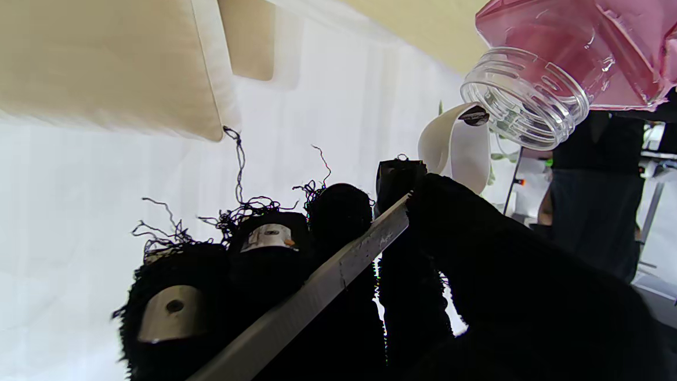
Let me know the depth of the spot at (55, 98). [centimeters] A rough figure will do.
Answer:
32 cm
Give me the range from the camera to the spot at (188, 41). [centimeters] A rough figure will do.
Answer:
40 cm
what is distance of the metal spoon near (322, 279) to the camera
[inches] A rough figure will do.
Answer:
3 in
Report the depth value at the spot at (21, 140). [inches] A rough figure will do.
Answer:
12 in
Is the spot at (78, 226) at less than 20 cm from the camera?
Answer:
no
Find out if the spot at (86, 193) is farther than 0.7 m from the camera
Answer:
no
